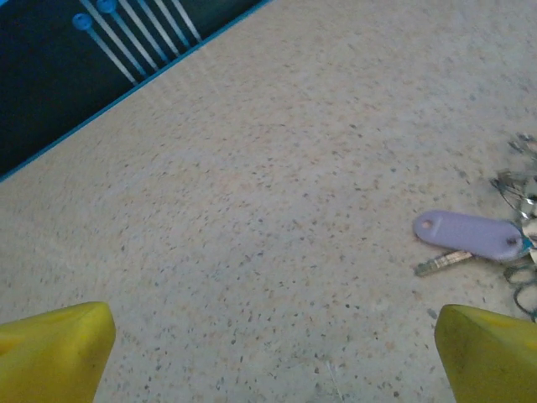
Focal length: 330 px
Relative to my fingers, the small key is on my right.
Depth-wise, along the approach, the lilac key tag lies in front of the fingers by 7.7cm.
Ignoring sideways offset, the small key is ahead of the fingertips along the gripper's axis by 7.1cm.
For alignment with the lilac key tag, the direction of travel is right.
